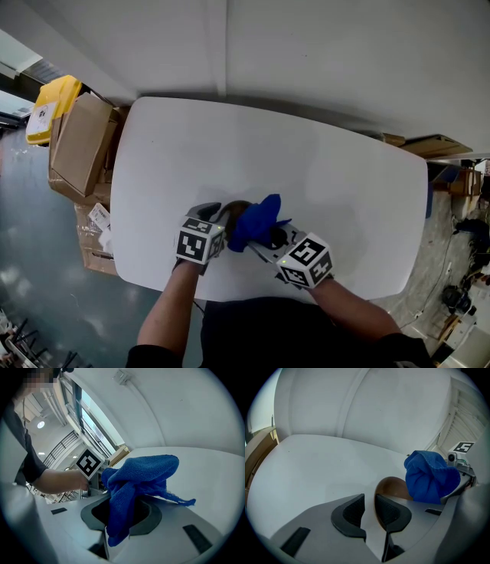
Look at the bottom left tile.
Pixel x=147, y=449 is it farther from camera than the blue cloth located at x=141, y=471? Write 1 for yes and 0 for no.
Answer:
1
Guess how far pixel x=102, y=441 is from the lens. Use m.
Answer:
~1.987 meters.
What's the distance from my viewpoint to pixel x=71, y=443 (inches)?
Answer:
~138.1 inches.
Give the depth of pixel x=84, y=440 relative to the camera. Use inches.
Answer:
~130.1 inches.
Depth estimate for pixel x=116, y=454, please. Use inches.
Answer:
~25.5 inches.
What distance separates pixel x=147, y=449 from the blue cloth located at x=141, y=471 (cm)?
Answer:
~40.1 centimeters.
